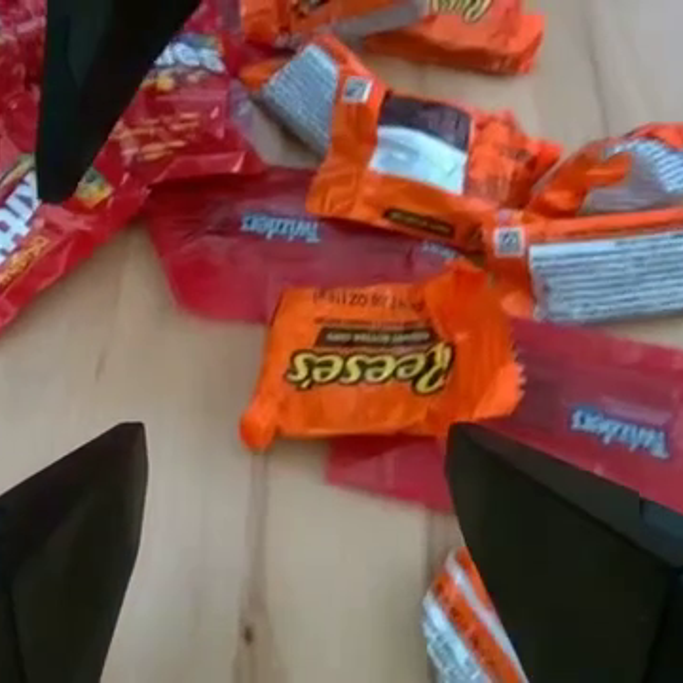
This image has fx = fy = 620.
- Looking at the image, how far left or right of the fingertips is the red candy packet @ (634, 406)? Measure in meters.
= 0.095 right
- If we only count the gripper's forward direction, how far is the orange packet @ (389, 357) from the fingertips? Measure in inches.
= 2.3
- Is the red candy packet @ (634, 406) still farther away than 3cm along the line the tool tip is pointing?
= Yes
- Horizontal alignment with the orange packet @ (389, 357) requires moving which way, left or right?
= right
